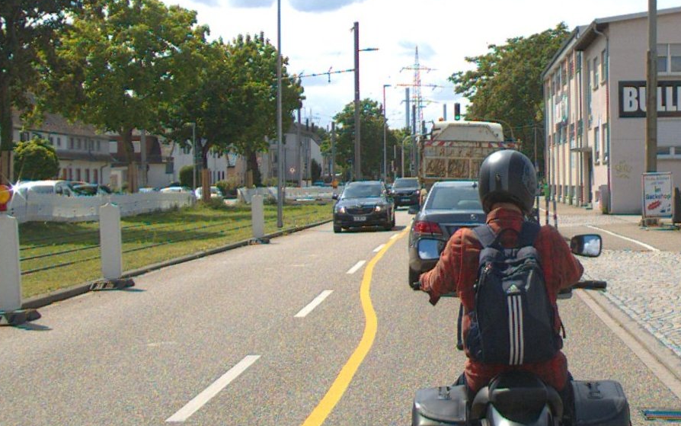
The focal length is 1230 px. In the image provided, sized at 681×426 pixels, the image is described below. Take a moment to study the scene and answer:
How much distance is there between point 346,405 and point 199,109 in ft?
219

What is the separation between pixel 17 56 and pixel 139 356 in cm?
3318

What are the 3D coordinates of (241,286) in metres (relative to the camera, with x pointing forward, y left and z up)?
(18.43, 1.42, -1.02)

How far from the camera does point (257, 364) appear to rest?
1054cm

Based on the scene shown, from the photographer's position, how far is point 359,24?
6988 cm

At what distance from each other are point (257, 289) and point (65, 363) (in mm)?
6540

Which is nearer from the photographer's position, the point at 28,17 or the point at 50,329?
the point at 50,329

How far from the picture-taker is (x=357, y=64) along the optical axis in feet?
231

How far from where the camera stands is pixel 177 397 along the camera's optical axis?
9.01 metres

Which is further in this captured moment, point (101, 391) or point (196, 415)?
point (101, 391)

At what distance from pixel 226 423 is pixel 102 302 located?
9154 mm

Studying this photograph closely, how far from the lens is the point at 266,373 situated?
1020cm

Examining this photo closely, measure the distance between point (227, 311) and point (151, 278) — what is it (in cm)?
607

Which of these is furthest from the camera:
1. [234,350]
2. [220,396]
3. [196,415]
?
[234,350]

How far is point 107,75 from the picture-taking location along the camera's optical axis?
55.6 metres

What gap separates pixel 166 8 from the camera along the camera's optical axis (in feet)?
198

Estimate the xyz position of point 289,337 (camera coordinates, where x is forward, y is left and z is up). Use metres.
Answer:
(12.31, 0.49, -1.17)

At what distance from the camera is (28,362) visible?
11.4 m

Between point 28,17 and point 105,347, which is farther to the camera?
point 28,17

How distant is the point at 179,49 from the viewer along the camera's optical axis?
58775 mm

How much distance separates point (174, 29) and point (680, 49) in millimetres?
25399

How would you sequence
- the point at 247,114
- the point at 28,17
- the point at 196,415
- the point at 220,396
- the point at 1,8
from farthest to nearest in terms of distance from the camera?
1. the point at 247,114
2. the point at 28,17
3. the point at 1,8
4. the point at 220,396
5. the point at 196,415

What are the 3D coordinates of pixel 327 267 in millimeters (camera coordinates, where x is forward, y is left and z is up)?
(21762, 214, -895)
